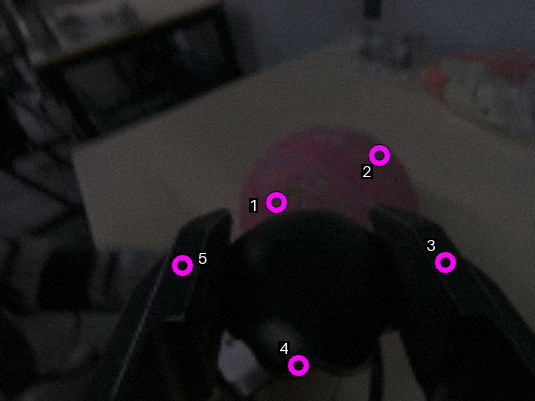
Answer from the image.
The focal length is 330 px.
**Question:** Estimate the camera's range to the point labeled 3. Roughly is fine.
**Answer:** About 0.06 metres.

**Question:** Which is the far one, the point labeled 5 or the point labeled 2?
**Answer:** The point labeled 2, by depth.

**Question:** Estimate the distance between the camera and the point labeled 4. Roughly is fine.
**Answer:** The camera is 0.07 metres from the point labeled 4.

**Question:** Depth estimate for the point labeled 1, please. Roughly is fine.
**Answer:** Roughly 0.27 metres.

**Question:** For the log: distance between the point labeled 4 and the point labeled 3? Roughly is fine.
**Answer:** Roughly 0.04 metres.

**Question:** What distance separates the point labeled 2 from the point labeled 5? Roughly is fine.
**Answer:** About 0.26 metres.

